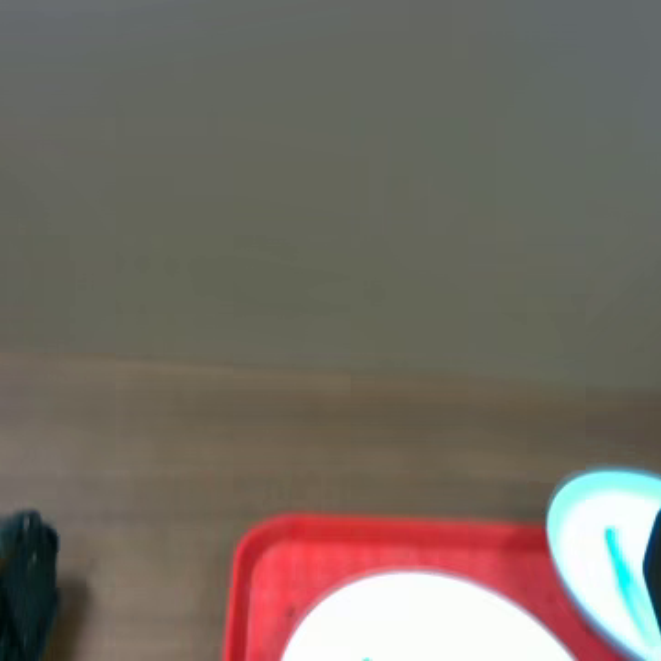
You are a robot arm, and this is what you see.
**How far apart sideways are the gripper tips and the tray at <303, 551>, and in what direction (centimeters)? Roughly is fine.**
left 3

**Side of the white plate at <406, 616> with respect to the end effector: left or right?**
right

**How much farther forward along the tool axis is the white plate at <406, 616> than the fingertips (centimeters)? Roughly is fine. Just the number.**
19

**Along the gripper's pointing direction, would the tray at <303, 551> lie beyond a 50 cm advance? (Y/N)**
N.

